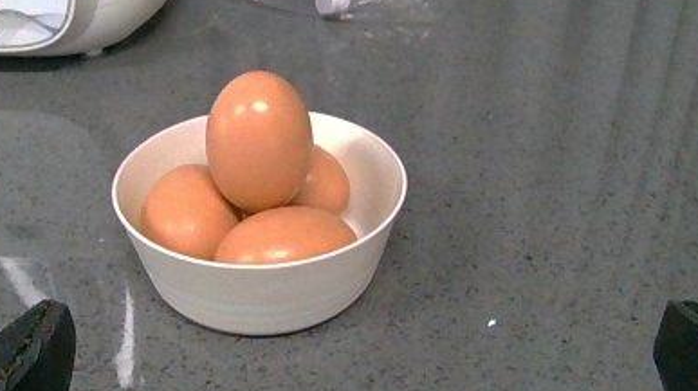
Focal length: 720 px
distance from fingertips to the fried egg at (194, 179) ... no fried egg visible
egg position in the image ... (258, 139)
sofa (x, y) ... not in view
